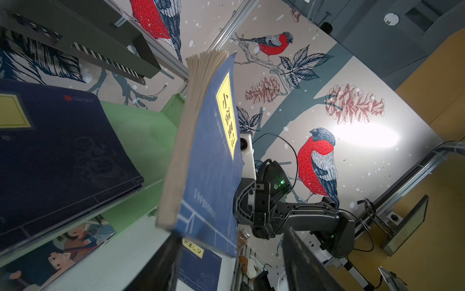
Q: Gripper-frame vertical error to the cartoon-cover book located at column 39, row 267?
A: down: 12.7cm
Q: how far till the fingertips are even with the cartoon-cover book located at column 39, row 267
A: 5.4cm
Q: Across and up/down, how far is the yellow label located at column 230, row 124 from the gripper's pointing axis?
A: right: 0.1cm / up: 3.5cm
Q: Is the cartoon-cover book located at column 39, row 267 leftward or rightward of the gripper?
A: left
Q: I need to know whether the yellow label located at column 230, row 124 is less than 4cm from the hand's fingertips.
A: no
